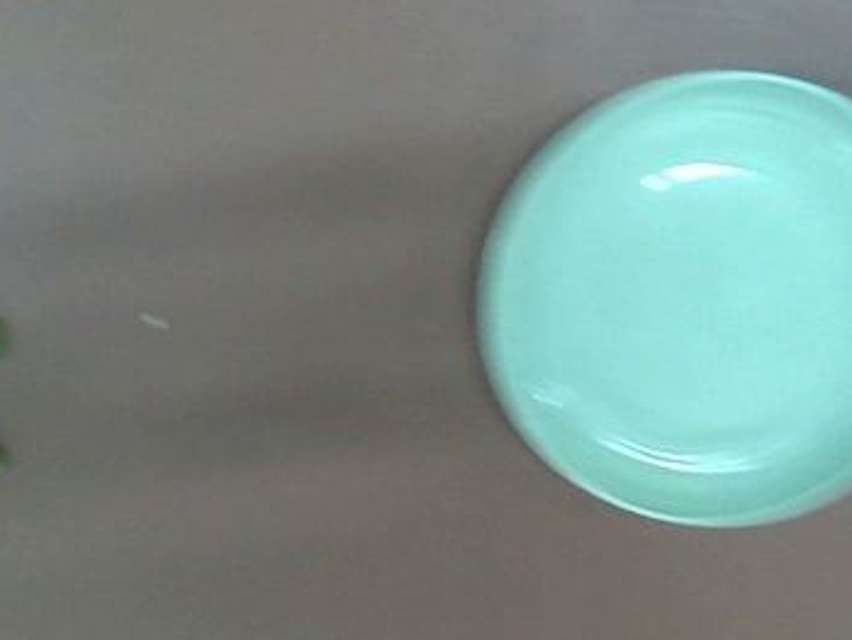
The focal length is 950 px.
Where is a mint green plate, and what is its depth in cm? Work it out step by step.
Position in the image: (724, 300)
Endpoints: (724, 74), (724, 524)
Size in the image = 524 - 74 = 450 px
True size ~ 19.7 cm
Distance from the camera = focal length * true size / size in the image = 950 * 19.7 / 450 = 41.6 cm
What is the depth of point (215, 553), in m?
0.476
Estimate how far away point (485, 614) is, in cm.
47.4
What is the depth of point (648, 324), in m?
0.423
